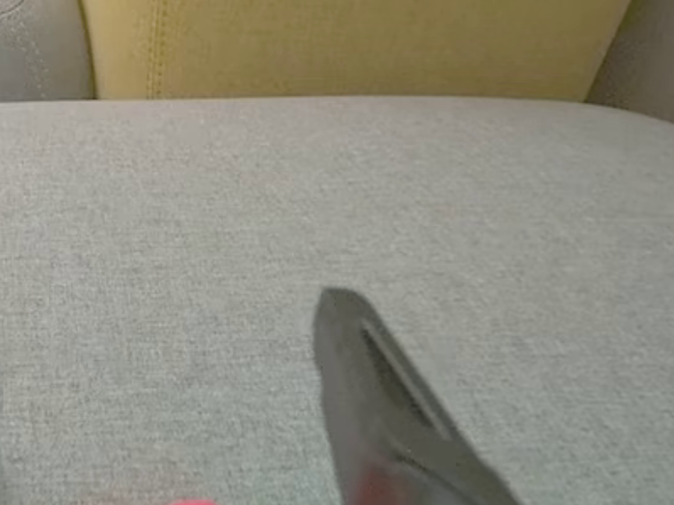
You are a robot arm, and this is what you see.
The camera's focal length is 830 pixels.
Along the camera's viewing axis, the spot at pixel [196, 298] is 24.8 centimetres out.
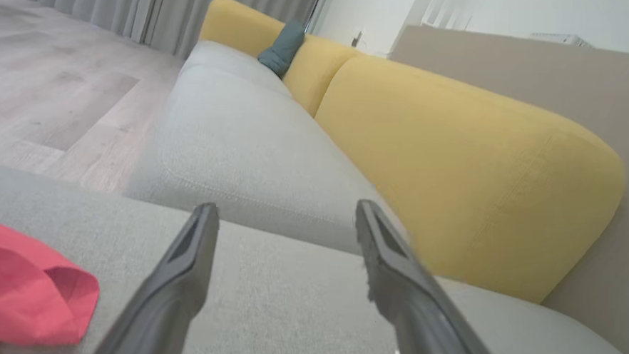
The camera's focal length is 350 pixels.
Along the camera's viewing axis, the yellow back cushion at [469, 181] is 72.7 centimetres out.
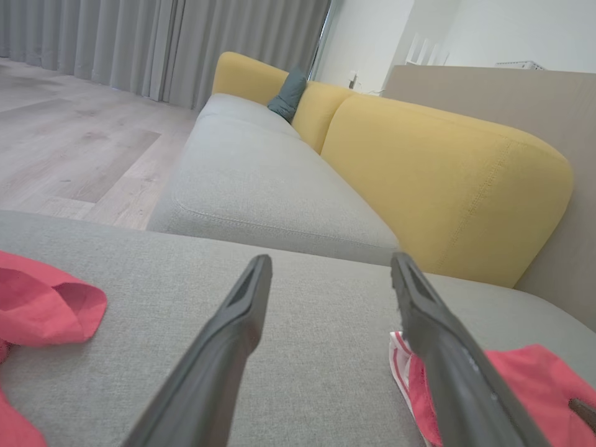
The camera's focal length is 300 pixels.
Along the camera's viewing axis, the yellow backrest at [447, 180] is 69.5 centimetres out.
